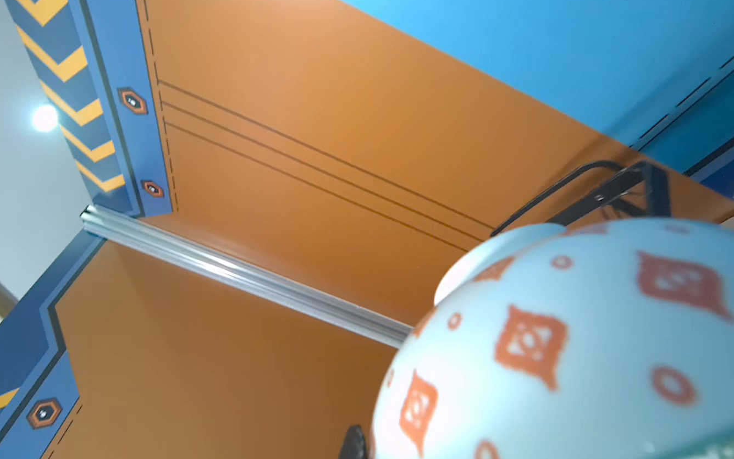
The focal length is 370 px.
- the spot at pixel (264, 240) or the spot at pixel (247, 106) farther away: The spot at pixel (264, 240)
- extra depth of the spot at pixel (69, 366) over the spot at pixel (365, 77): 9.3 inches
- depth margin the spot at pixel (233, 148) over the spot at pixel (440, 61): 7.1 inches
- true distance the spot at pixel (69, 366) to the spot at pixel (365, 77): 28.0 inches
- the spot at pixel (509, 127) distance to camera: 17.7 inches
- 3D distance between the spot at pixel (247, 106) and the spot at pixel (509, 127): 13.9 inches
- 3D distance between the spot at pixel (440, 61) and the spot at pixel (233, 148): 13.6 inches
